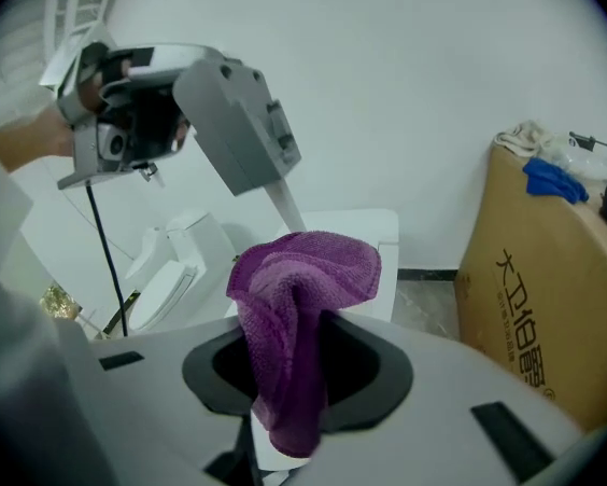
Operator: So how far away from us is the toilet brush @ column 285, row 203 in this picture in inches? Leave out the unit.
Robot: 6
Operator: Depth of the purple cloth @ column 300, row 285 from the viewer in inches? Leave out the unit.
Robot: 3
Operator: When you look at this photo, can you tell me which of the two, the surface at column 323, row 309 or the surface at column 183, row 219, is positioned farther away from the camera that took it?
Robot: surface at column 183, row 219
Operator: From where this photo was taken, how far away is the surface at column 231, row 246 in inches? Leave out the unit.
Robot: 36
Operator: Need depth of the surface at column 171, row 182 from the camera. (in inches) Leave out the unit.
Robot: 39
